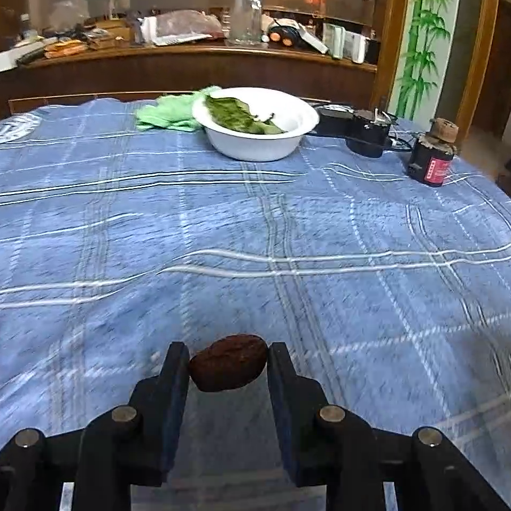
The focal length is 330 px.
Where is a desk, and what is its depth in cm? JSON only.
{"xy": [285, 247], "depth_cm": 24.8}
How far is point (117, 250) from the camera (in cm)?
24.1
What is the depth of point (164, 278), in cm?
21.0
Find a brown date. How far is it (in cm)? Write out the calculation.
Location: (229, 363)
Edges: (221, 338), (238, 389)
Apparent size = √((238 - 221)² + (389 - 338)²) = 54 px
Actual size ≈ 1.8 cm
Depth = focal length × actual size / apparent size = 330 × 1.8 / 54 = 11.0 cm
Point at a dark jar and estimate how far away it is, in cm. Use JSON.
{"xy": [433, 162], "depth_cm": 33.2}
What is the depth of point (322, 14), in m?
0.63
